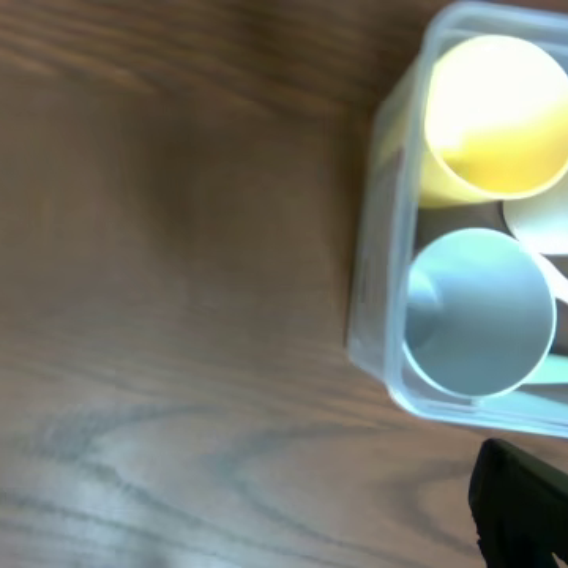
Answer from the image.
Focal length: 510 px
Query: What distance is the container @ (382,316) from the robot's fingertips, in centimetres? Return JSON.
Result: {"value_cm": 15.3}
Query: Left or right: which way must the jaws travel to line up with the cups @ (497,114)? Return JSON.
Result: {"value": "right"}
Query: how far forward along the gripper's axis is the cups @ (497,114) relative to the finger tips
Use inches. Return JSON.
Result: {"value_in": 7.9}
